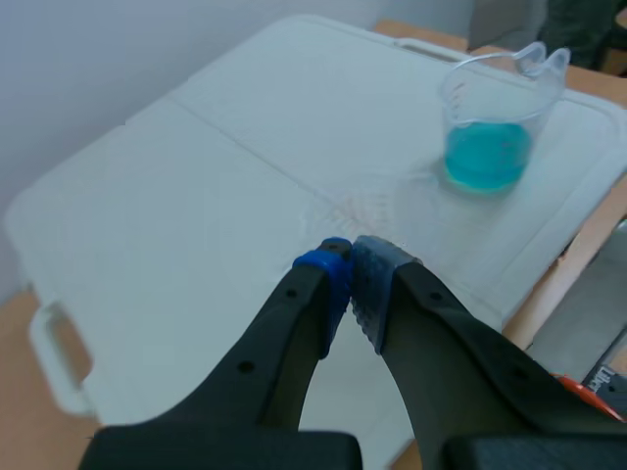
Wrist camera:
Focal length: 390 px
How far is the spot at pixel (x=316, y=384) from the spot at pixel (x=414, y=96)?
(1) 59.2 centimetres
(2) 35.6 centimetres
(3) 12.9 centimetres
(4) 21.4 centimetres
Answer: (2) 35.6 centimetres
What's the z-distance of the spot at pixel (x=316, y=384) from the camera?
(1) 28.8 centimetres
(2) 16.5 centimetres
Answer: (1) 28.8 centimetres
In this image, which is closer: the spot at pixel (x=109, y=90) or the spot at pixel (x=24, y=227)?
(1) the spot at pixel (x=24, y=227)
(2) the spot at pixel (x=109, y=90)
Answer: (1) the spot at pixel (x=24, y=227)
